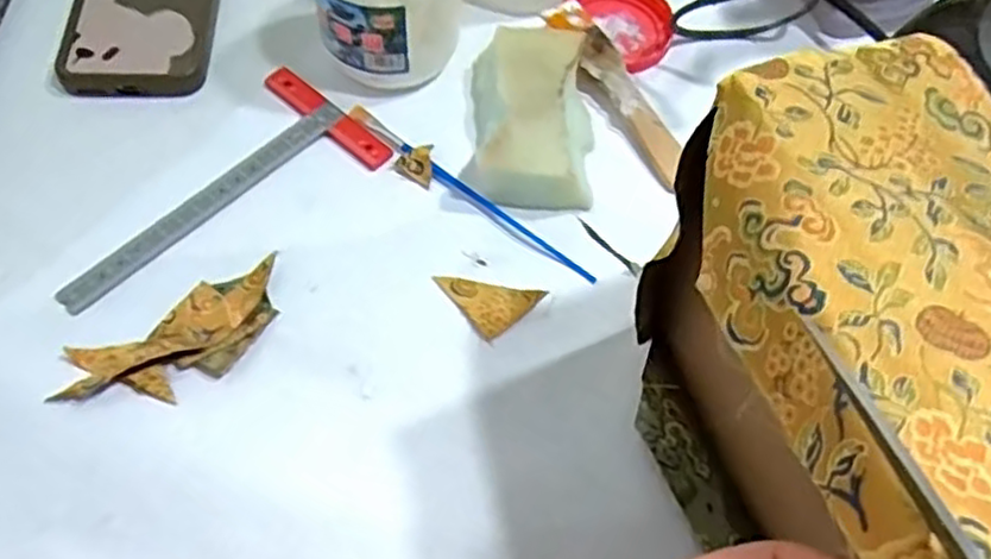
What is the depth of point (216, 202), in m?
0.402
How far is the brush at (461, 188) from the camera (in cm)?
41.6
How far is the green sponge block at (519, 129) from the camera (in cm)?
42.8
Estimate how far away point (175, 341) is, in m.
0.351
